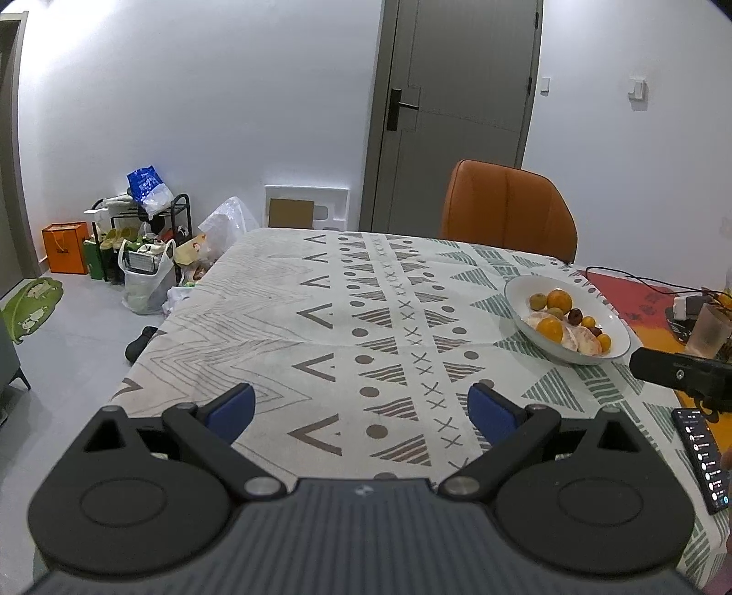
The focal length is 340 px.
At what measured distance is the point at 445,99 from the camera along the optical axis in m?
1.539

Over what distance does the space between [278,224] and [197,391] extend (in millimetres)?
1643

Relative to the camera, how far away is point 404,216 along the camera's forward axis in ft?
6.182

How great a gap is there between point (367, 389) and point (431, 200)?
1.706m

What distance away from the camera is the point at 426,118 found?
5.234ft

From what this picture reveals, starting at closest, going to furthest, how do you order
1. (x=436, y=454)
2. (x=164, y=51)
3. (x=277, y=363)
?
1. (x=436, y=454)
2. (x=277, y=363)
3. (x=164, y=51)

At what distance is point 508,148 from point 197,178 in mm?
1796

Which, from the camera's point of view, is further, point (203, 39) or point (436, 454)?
point (203, 39)

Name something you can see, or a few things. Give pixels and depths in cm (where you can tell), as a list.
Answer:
- phone [702,458]
- rack [137,229]: 169.8 cm
- glass [709,330]

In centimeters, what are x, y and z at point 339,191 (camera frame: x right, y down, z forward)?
(-12.8, -62.6, 177.8)

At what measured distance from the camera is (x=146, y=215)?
162.1 centimetres

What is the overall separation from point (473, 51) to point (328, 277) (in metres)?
1.721

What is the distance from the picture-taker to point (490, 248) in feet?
2.282

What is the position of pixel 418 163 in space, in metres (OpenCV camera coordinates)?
(0.302, -0.780, 1.726)

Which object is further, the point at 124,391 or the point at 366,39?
the point at 366,39

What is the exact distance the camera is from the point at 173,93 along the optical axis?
1414mm

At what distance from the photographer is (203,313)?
0.391 meters

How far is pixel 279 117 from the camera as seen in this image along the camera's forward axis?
5.139 feet
